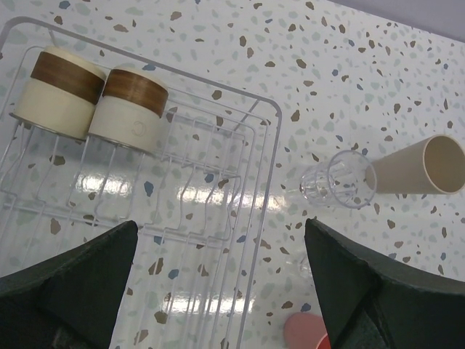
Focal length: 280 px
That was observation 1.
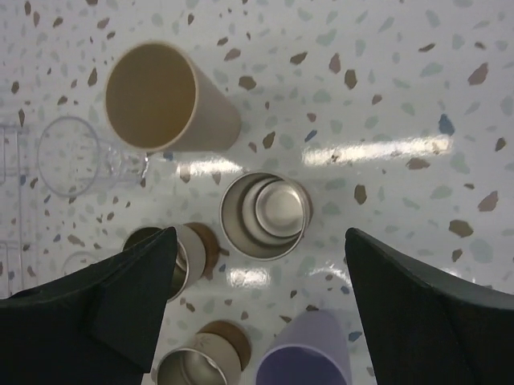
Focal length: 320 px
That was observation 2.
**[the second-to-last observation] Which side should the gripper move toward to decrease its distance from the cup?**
left

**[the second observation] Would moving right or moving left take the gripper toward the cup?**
left

